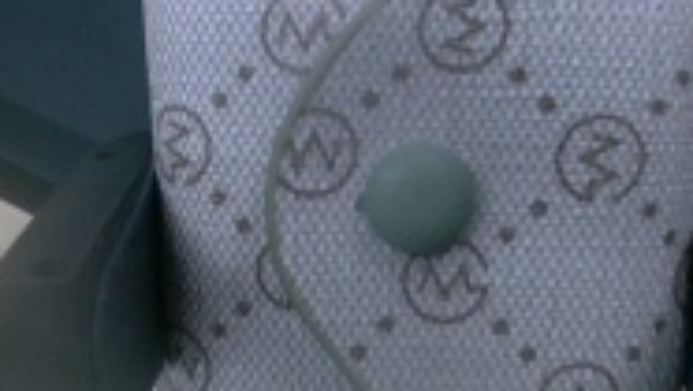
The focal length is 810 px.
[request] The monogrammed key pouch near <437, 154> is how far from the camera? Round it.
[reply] 3 inches.
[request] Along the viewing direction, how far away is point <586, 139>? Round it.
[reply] 3 inches.
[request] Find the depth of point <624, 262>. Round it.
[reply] 3 inches.
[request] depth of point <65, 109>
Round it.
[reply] 10 inches.
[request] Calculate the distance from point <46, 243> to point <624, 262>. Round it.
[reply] 2 inches.
